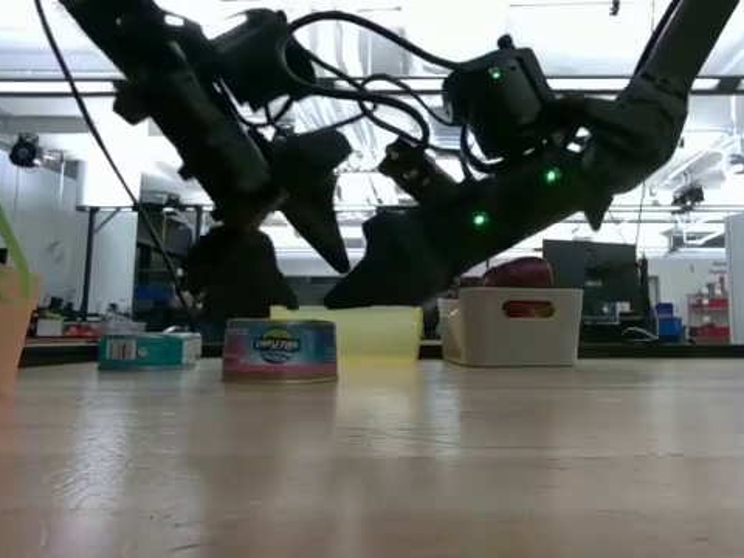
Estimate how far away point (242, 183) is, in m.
0.390
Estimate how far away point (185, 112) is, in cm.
39.0
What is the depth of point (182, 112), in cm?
38.9
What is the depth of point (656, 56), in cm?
37.0
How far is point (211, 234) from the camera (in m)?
0.443
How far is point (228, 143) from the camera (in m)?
0.396
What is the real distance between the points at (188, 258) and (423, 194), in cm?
22.3
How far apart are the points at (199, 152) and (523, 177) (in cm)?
24.8
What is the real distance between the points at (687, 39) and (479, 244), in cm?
21.4
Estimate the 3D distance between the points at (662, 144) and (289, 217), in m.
0.273
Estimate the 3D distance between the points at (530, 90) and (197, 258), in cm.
30.6
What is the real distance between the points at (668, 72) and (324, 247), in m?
0.286
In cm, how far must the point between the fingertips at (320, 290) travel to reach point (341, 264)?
4.2
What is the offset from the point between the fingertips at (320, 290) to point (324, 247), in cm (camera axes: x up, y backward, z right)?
3.4, 3.9, 1.3
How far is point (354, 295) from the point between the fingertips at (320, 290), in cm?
6.5
